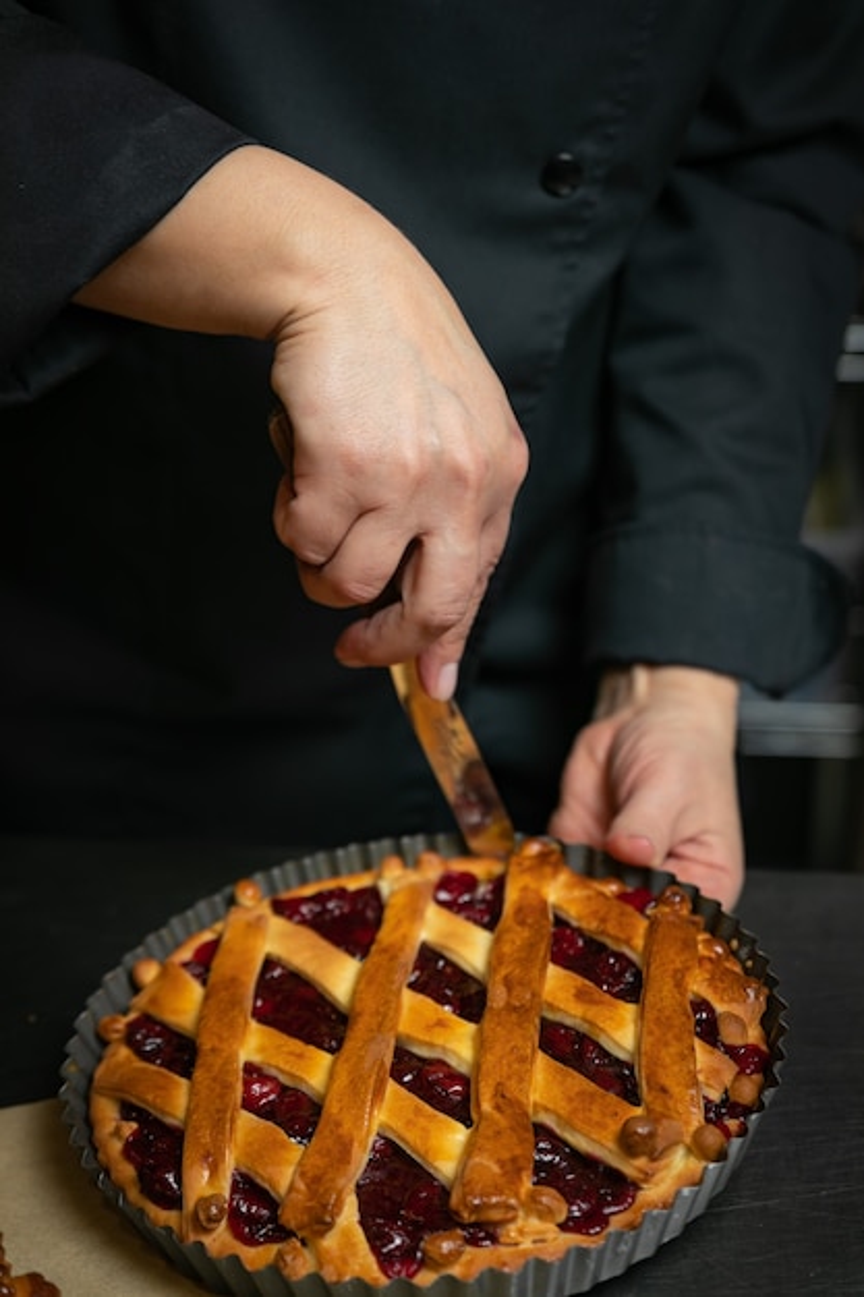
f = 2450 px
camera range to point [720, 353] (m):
1.119
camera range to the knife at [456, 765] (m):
0.974
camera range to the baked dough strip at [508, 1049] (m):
0.843
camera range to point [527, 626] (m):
1.183
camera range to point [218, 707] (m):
1.132
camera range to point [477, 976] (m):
0.899
